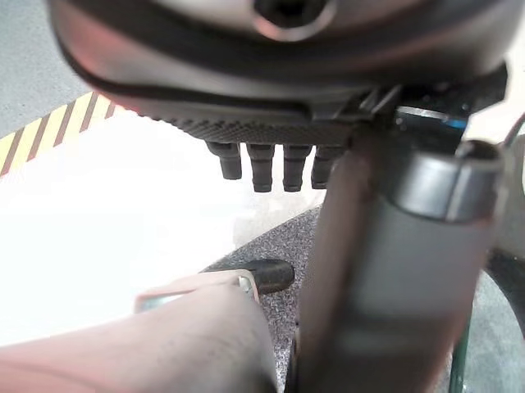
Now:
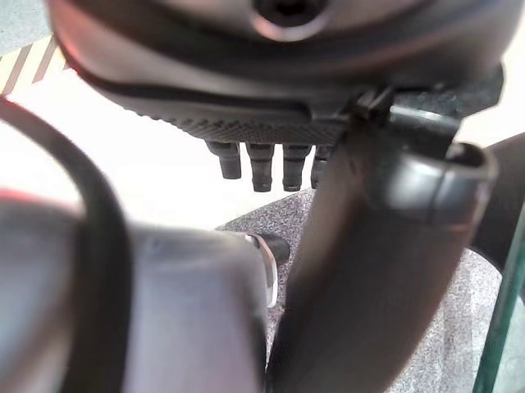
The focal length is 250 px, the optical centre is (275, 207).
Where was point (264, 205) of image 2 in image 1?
[266, 232]
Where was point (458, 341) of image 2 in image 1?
[472, 346]
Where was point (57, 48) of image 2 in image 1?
[73, 115]
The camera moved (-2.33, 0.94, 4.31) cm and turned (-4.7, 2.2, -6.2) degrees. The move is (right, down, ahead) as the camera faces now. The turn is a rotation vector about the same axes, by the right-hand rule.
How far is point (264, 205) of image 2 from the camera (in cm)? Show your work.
Same point in image 1: (266, 232)
Lens distortion: small
Without the rotation = (266, 232) rotated by (4.7, -2.2, 6.2) degrees = (255, 210)
Parallax in x = 255 - 264 = -9 px, too small to triangulate
Depth ≈ 54.0 cm
